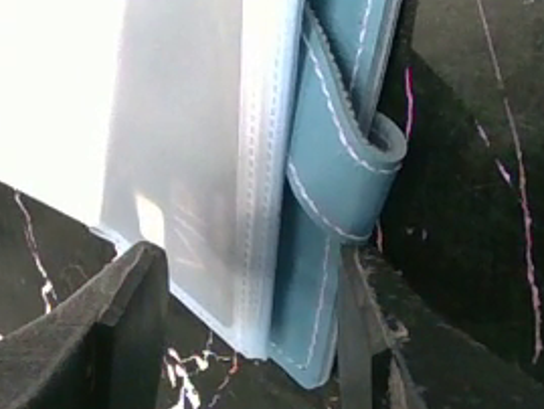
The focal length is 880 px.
Is the spot at pixel 33,152 less than 10 cm away from where the picture was taken?
(A) Yes (B) No
B
What is the depth value of the spot at pixel 231,19?
(A) 13.3 cm (B) 24.4 cm
A
What's the distance from my viewpoint to the spot at pixel 522,39?
(A) 3.5 cm (B) 6.3 cm (C) 11.3 cm (D) 2.0 cm
C
Range to the spot at pixel 480,339?
(A) 13.9 cm (B) 28.9 cm
A
Can you tell how far the spot at pixel 413,33 is from the camera?
(A) 6.0 cm (B) 12.6 cm (C) 26.5 cm
B
What's the camera depth reading for the spot at pixel 180,215?
(A) 16.4 cm (B) 29.8 cm (C) 4.9 cm (D) 9.0 cm
A
Estimate the camera's range to the spot at pixel 49,341.
(A) 9.9 cm (B) 6.4 cm
A
Please estimate how far the spot at pixel 180,215 lies from the spot at pixel 49,341.
(A) 11.5 cm (B) 6.6 cm
B
